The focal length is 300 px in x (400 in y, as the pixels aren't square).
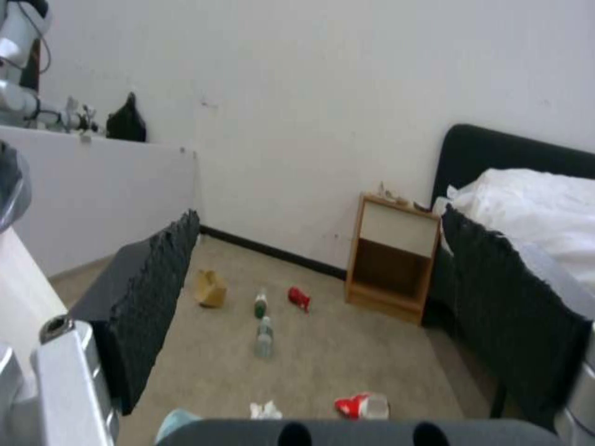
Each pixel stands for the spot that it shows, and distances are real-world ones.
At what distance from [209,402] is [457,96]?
1.67 metres

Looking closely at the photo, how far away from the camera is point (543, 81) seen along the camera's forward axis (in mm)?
1579

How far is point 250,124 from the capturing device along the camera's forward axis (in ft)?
6.22

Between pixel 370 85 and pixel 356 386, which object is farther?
pixel 370 85

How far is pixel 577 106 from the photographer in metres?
1.56

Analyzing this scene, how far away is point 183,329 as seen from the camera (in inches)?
41.10

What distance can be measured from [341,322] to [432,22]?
4.311ft

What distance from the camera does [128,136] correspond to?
199.5 cm

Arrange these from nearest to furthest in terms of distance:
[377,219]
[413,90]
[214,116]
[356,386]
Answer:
1. [356,386]
2. [377,219]
3. [413,90]
4. [214,116]

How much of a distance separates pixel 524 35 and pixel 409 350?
1377mm

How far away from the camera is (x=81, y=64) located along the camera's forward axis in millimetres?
2063

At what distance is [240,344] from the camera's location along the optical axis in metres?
1.05

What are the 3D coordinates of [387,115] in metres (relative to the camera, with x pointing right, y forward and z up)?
(0.517, 1.743, 0.470)

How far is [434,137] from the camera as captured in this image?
1.71 meters

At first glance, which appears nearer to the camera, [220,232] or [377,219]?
[377,219]

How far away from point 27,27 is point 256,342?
4.204 feet

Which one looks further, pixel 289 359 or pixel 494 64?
pixel 494 64

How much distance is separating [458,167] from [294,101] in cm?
98.9

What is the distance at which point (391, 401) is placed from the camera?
3.169 feet

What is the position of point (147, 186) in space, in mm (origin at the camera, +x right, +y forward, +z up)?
(-767, 1536, 141)

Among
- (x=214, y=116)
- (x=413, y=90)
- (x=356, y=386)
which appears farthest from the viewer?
(x=214, y=116)

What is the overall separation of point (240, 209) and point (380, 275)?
925 mm

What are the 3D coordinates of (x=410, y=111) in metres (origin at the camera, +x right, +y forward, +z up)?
(0.644, 1.717, 0.479)
